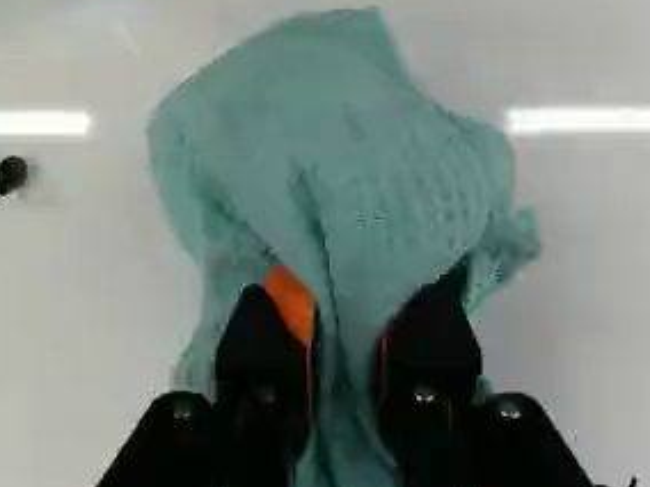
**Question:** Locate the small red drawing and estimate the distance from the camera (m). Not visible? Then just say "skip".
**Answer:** skip

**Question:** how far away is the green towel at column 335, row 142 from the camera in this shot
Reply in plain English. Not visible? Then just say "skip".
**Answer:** The range from the camera to the green towel at column 335, row 142 is 0.137 m.

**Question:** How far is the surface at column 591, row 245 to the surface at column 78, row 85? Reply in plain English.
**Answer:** The real-world distance between the surface at column 591, row 245 and the surface at column 78, row 85 is approximately 0.280 m.

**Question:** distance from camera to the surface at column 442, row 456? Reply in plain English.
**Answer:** The surface at column 442, row 456 appears at a camera distance of 0.117 m.

